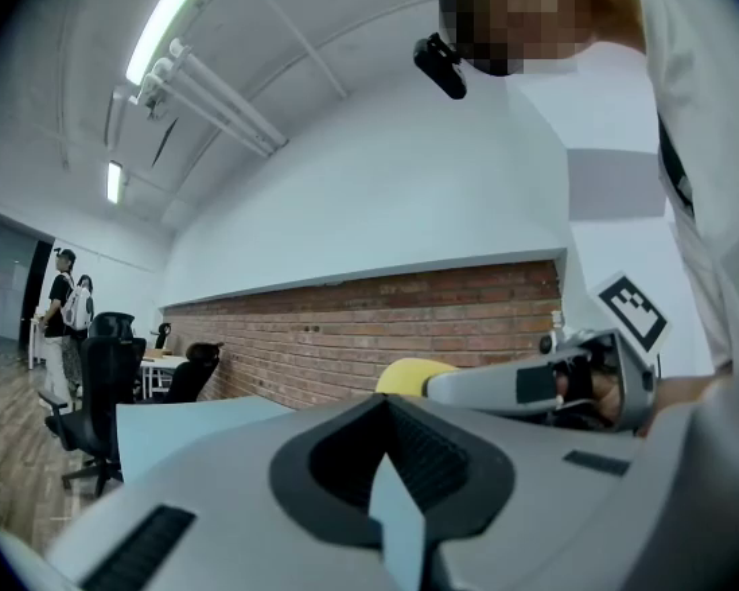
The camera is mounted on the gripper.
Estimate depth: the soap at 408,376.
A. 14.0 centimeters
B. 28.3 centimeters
A.
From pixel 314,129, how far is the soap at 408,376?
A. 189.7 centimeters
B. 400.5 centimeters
A.
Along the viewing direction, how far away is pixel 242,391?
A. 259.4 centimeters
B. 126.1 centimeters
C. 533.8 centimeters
B.
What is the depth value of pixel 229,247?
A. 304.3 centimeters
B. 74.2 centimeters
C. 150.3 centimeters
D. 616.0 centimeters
C.
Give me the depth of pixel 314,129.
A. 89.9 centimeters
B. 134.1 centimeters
B.
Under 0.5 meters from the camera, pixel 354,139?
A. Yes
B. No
B.
